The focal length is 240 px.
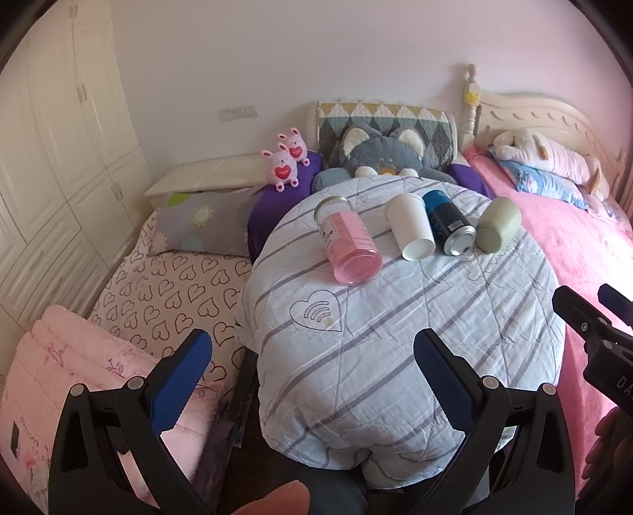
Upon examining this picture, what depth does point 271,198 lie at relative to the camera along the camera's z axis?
0.788 meters

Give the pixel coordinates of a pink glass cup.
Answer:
(350, 247)

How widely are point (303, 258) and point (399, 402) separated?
24.5cm

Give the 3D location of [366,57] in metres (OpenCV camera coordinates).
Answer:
(0.280, -1.016, 0.885)

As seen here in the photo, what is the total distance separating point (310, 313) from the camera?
0.988ft

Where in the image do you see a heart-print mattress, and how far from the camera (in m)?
(166, 292), 0.912 m

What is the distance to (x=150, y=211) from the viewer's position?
1.693 metres

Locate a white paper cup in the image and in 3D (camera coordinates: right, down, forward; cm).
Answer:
(410,228), at (14.4, -4.7, 33.3)

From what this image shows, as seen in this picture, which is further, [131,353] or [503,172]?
[503,172]

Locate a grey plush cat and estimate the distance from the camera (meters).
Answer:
(383,158), 0.923 meters

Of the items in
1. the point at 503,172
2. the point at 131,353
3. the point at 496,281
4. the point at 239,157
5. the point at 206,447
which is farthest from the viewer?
the point at 239,157

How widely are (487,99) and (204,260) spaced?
1.649 m

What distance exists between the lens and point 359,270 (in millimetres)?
311

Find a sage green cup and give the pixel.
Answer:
(496,229)

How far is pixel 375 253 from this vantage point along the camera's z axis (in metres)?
0.299

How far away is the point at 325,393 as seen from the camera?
23.4cm

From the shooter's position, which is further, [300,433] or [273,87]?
[273,87]

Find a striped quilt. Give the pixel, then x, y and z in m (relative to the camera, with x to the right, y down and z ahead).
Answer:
(396, 324), at (0.104, 0.078, 0.279)

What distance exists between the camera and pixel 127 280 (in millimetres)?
982

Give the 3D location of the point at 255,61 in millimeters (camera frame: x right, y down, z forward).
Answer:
(-303, -1089, 986)

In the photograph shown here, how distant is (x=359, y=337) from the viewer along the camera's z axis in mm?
272

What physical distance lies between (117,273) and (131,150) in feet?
3.450

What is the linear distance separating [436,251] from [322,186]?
2.160ft
